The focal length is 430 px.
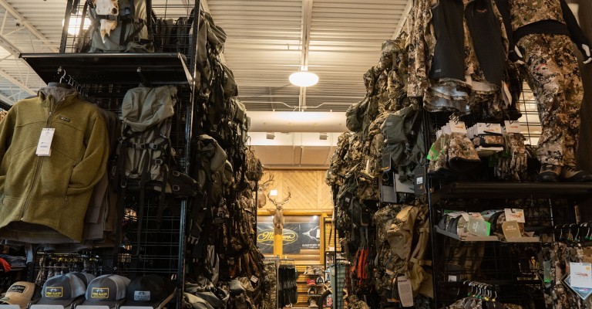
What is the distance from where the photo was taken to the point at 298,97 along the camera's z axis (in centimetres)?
1001

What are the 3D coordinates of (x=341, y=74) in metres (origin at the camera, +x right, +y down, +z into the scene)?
(0.92, -1.60, 8.71)

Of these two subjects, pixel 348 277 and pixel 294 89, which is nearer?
pixel 348 277

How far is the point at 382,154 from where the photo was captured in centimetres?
397

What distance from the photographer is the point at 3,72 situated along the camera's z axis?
8.55 meters

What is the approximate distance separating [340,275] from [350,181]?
2.92 meters

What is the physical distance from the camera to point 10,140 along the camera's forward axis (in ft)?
9.07

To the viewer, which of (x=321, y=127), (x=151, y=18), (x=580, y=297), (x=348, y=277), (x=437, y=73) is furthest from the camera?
(x=321, y=127)

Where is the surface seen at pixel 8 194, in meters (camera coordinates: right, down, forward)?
(-1.68, 0.23, 2.53)

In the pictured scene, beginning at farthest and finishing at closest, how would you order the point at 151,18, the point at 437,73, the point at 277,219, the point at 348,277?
the point at 277,219
the point at 348,277
the point at 151,18
the point at 437,73

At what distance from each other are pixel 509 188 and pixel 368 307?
115 inches

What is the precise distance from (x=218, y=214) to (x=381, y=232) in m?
1.68

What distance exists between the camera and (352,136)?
6367 mm

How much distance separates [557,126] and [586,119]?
73cm

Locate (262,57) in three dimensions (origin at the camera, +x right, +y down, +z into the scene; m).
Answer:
(-0.62, -1.78, 7.98)

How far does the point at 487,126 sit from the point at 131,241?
2728 mm

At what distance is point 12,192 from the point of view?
252cm

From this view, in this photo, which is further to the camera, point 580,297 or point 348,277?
point 348,277

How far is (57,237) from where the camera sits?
268cm

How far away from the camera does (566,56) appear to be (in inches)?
123

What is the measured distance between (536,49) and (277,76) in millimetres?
6143

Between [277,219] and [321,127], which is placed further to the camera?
[277,219]

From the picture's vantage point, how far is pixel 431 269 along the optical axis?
3365mm
